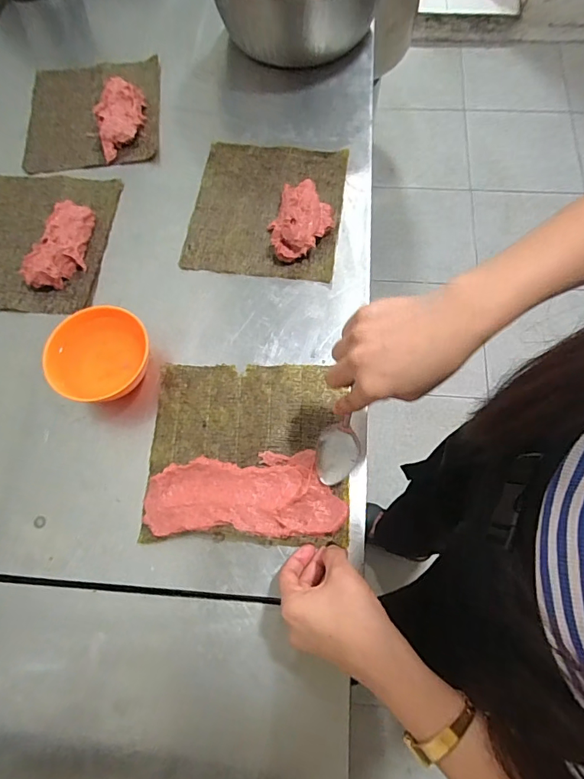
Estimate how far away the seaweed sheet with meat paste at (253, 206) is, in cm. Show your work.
Endpoints: (194, 205), (340, 219)
Physical size ≈ 18.1 cm
Size in pixels = √((340 - 194)² + (219 - 205)²) = 147 px
Focal length ≈ 440 px
Depth = focal length · physical size / size in pixels = 440 · 18.1 / 147 = 54.2 cm
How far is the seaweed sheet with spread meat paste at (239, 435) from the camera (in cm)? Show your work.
Endpoints: (156, 418), (332, 418)
Physical size ≈ 17.7 cm
Size in pixels = 332 - 156 = 176 px
Depth = focal length · physical size / size in pixels = 440 · 17.7 / 176 = 44.2 cm
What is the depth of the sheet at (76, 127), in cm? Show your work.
Endpoints: (29, 114), (160, 114)
Physical size ≈ 18.0 cm
Size in pixels = 160 - 29 = 131 px
Depth = focal length · physical size / size in pixels = 440 · 18.0 / 131 = 60.5 cm
